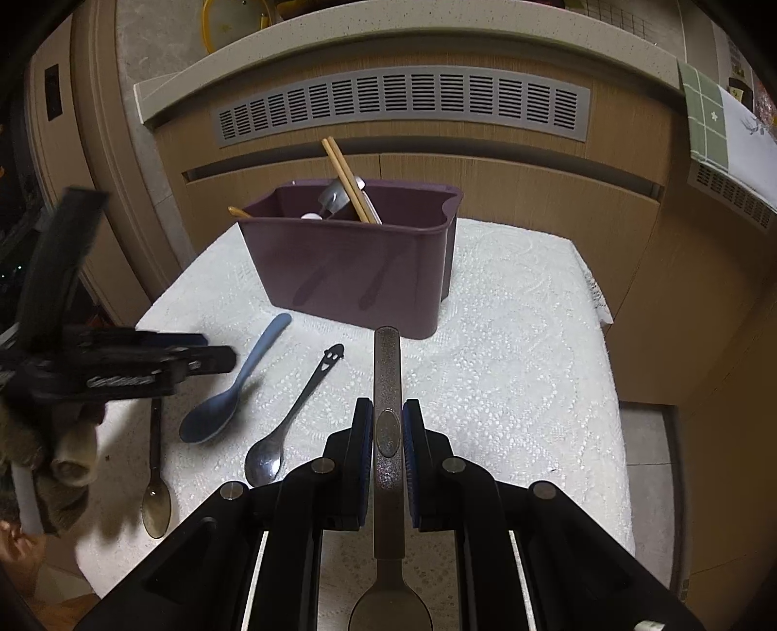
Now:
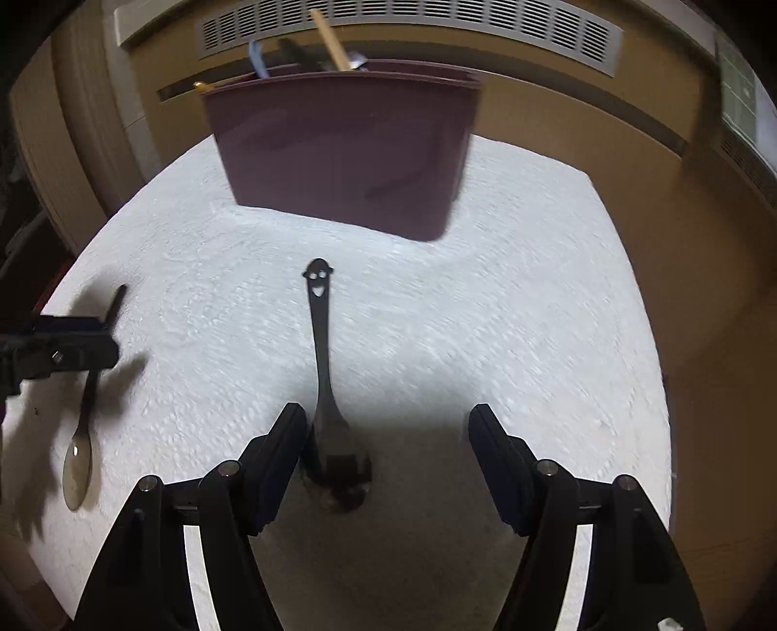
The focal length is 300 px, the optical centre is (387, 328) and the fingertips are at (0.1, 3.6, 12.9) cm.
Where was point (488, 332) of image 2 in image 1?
[463, 409]
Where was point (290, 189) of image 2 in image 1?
[312, 297]
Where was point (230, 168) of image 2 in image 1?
[263, 275]
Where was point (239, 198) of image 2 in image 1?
[273, 300]
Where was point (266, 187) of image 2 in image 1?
[296, 297]
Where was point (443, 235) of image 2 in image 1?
[434, 332]
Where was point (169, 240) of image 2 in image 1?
[217, 332]
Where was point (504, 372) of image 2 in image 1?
[473, 437]
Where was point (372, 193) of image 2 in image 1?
[378, 308]
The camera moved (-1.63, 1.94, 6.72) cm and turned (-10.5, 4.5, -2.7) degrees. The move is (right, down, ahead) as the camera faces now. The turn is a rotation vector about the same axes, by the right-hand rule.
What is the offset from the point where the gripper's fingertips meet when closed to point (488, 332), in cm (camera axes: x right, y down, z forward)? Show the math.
In image 1: (463, 409)
Lens distortion: small
With the camera's turn undone = (463, 409) rotated by (10.5, -4.5, 2.7) degrees = (434, 354)
Shift in x = 434 − 488 = -54 px
Pixels from centre = 434 − 387 = 47 px
Depth = (focal length × move right − pixels from centre × move ahead) / shift = (300 × (-1.63) − 47 × 6.72) / (-54) = (-489 − 315.84) / (-54) = -804.84 / (-54) = 14.9 cm
Right of the camera ≈ 5.2 cm
Down from the camera ≈ 0.2 cm
Offset = (right, down, depth) − fingertips = (5.2, 0.2, 14.9) − (0.1, 3.6, 12.9) = (5.1, -3.4, 2.0) cm
If I closed now, would that point be between the fingertips? no
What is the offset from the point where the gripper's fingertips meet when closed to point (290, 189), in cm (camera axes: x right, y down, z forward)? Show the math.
In image 1: (312, 297)
Lens distortion: too large to triangulate
Depth ≈ 17.9 cm
Right of the camera ≈ -6.5 cm
Down from the camera ≈ -9.4 cm
Offset = (right, down, depth) − fingertips = (-6.5, -9.4, 17.9) − (0.1, 3.6, 12.9) = (-6.6, -13.0, 5.0) cm
If I closed now, would that point be between the fingertips? no
